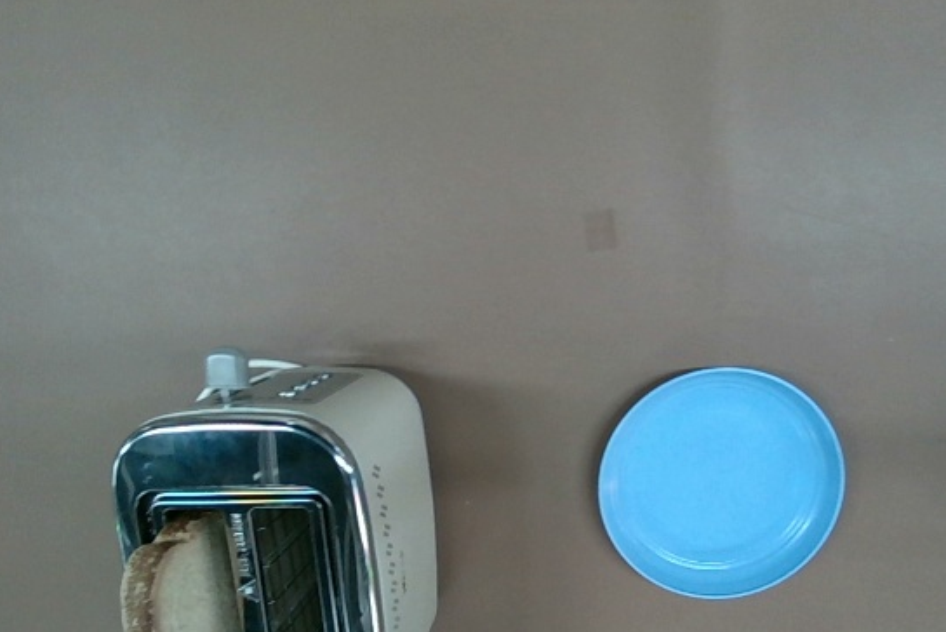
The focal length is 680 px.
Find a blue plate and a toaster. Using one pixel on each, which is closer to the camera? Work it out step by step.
Blue plate: pixel (722, 483), depth ≈ 56.1 cm
Toaster: pixel (381, 535), depth ≈ 41.8 cm
Depths: 41.8 < 56.1
Closer: toaster
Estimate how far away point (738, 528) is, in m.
0.569
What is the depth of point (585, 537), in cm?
58.5
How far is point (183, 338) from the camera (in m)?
0.551
